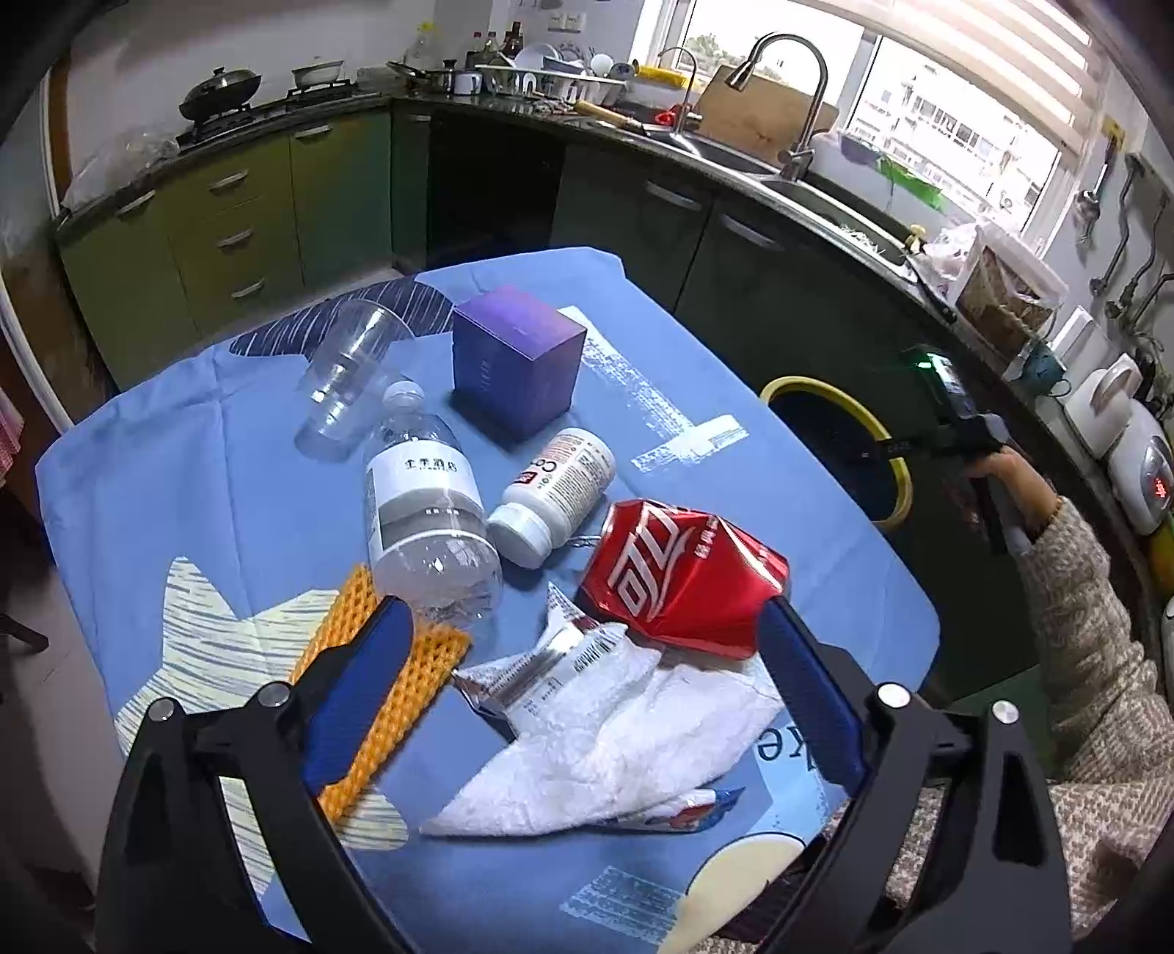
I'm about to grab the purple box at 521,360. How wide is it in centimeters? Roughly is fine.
9 cm
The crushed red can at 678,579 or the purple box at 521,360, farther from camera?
the purple box
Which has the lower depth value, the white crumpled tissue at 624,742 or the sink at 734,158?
the white crumpled tissue
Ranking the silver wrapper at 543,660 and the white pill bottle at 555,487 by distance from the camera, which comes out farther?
the white pill bottle
